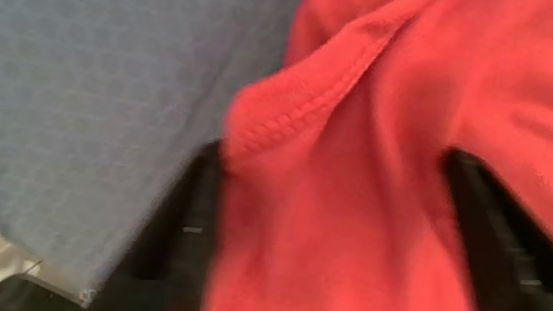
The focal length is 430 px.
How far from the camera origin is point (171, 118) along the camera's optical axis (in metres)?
0.14

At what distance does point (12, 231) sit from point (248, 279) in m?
0.09

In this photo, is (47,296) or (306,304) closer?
(306,304)

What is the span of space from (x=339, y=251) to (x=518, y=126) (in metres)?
0.07

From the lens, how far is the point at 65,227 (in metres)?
0.15

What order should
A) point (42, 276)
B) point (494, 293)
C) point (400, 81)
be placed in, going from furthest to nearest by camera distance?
point (42, 276) → point (400, 81) → point (494, 293)

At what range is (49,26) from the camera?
136mm

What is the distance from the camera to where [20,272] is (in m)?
0.48

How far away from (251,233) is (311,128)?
0.04 m

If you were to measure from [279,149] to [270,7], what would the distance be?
5.1cm

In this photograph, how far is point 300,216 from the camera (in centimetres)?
13.0

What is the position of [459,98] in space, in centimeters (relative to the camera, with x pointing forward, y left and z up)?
(12.0, -5.2, 1.6)

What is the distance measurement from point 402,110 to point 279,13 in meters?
0.05

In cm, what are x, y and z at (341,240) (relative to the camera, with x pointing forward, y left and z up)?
(13.1, -2.0, -2.6)

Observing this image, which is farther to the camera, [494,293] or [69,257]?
[69,257]

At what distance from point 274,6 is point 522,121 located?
0.282ft

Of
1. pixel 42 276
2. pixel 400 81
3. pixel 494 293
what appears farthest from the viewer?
pixel 42 276

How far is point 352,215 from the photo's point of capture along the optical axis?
5.17 inches

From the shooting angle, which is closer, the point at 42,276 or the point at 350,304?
the point at 350,304

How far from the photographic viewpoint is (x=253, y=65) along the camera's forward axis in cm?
14.4

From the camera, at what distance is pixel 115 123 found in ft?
0.47

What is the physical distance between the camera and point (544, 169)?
126 millimetres

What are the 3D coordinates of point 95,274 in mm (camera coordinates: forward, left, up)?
(160, 67, -44)
